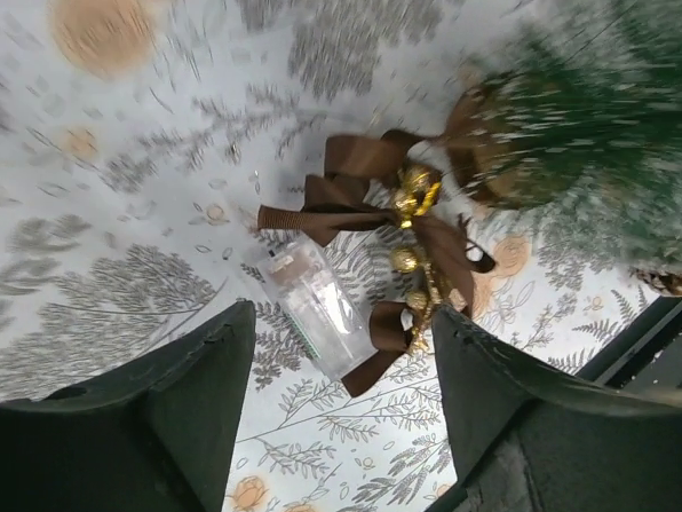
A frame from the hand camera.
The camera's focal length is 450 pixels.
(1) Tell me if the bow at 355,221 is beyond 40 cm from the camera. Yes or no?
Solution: no
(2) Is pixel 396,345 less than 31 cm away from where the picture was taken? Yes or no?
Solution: yes
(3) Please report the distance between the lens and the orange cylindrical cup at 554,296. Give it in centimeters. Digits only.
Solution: not in the image
